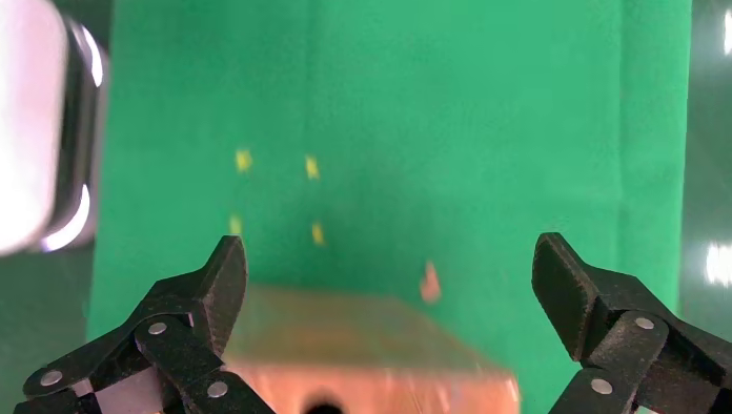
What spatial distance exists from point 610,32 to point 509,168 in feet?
0.60

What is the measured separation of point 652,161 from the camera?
494mm

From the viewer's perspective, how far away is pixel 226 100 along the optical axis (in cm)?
44.6

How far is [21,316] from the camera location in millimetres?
436

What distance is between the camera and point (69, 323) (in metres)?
0.44

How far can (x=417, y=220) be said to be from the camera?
463 mm

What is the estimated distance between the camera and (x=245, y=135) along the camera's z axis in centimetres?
44.7

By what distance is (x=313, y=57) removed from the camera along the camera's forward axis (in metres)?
0.46

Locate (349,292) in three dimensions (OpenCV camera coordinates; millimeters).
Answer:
(-16, 85, 453)

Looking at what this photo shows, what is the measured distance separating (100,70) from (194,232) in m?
0.18

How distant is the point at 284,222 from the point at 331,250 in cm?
5.4

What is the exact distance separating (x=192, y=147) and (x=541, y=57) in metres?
0.36

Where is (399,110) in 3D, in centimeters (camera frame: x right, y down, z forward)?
(3.3, -9.6, 46.3)

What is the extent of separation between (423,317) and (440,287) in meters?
0.04

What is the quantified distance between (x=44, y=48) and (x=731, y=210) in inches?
28.83

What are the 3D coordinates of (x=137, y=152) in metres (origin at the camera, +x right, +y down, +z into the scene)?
(-0.219, -0.052, 0.438)

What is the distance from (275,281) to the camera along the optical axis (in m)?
0.45

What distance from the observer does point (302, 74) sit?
0.45 metres
